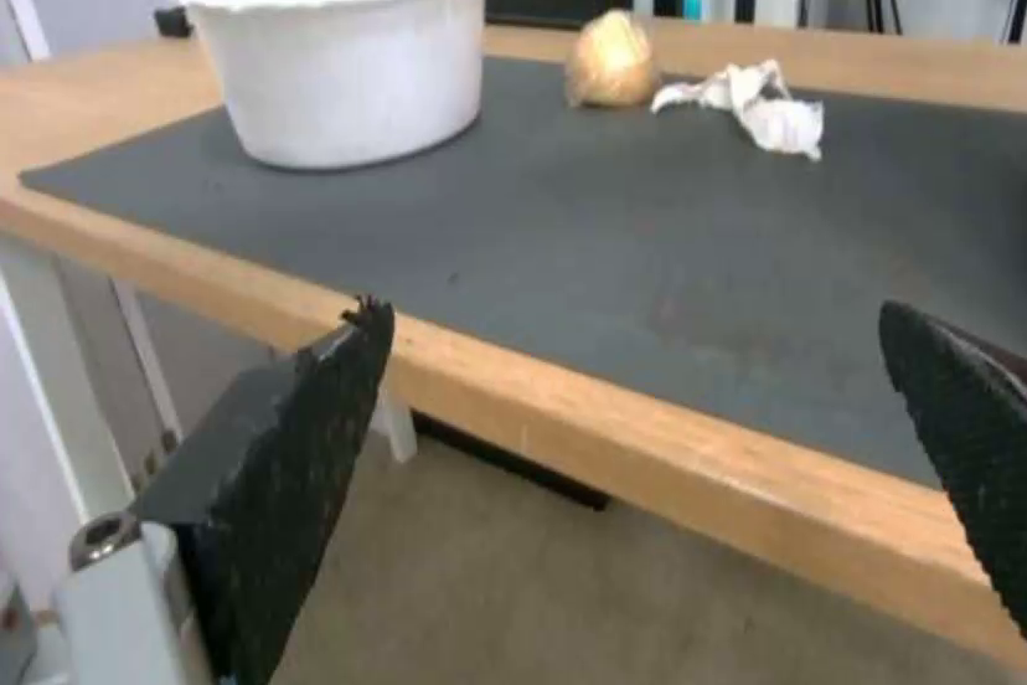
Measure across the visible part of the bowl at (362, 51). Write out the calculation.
True size ≈ 18.9 cm
Edge pixels: (220, 82), (484, 26)
Apparent size = √((484 - 220)² + (82 - 26)²) = 270 px
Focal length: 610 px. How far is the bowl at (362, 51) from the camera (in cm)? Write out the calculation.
Depth = focal length × true size / apparent size = 610 × 18.9 / 270 = 42.7 cm
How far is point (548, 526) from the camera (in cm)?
123.6
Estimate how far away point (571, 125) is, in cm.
49.9
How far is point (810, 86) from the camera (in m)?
0.561
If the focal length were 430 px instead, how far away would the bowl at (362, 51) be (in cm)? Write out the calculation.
Depth = focal length × true size / apparent size = 430 × 18.9 / 270 = 30.1 cm
